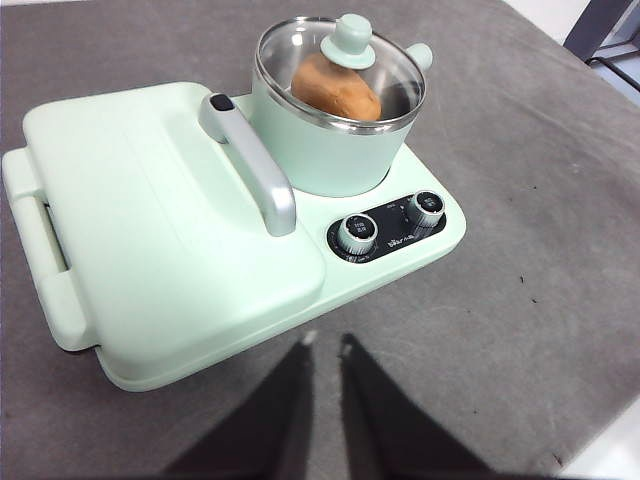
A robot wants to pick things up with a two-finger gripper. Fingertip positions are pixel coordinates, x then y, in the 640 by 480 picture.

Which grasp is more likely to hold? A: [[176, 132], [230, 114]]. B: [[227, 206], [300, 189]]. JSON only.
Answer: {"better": "B", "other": "off_balance"}

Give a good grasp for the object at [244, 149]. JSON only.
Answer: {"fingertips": [[210, 181], [277, 154]]}

